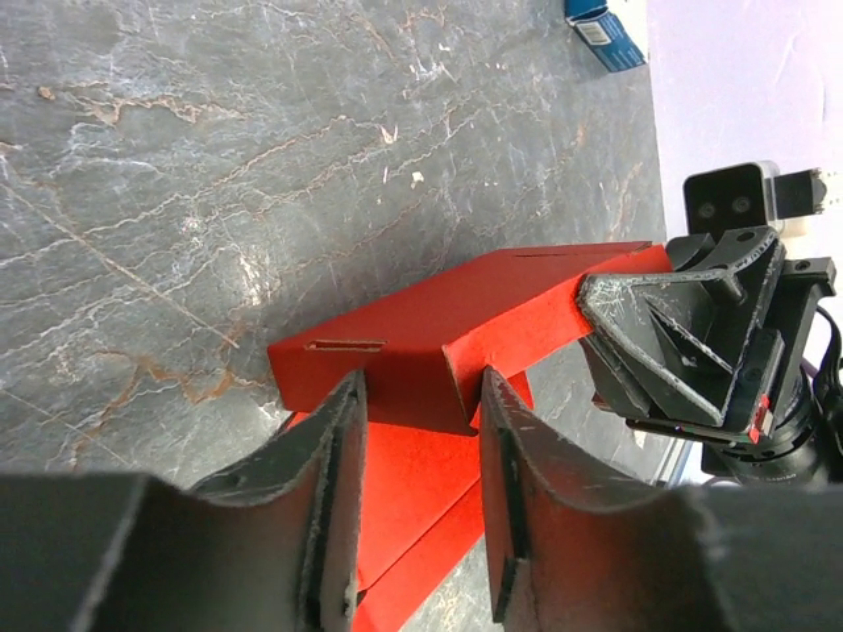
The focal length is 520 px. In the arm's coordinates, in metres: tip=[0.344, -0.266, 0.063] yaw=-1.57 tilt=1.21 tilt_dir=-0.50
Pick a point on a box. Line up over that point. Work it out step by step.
Box: at (610, 26)
Spot straight below the gripper: (421, 384)
Error right in the image ≈ 0.270 m
Error up in the image ≈ 0.269 m
Image right, in the arm's axes = (cos(yaw), sin(yaw)) = (cos(-1.57), sin(-1.57)) = (0.001, -1.000)
Image up, in the arm's axes = (-sin(yaw), cos(yaw)) = (1.000, 0.001)
Move = error right × image right + error up × image up = 0.270 × (0.001, -1.000) + 0.269 × (1.000, 0.001) = (0.269, -0.270) m
Goal = tip + move = (0.344, -0.266) + (0.269, -0.270) = (0.613, -0.536) m
Length of the move = √(0.269² + (-0.270)²) = 0.381 m
Lined up before moving (within 0.02 m)? 0.381 ≥ 0.02, so no
